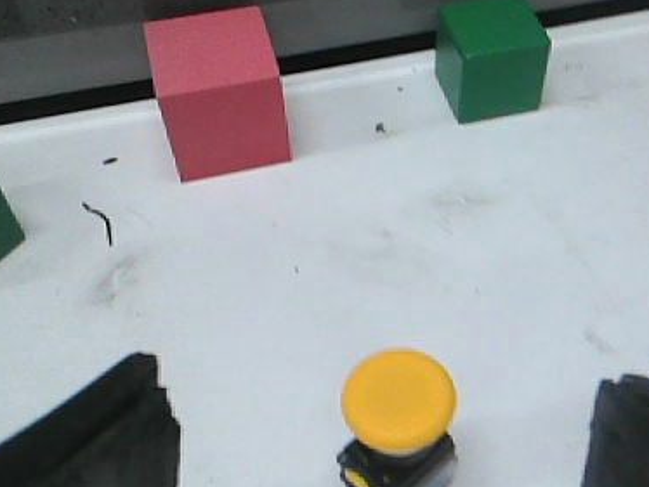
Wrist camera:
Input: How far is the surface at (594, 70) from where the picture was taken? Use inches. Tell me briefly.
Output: Looks like 19.3 inches.
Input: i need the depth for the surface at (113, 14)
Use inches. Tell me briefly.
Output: About 17.7 inches.
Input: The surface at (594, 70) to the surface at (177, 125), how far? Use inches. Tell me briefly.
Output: Around 9.6 inches.
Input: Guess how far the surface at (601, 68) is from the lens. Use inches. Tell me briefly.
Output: 19.4 inches.
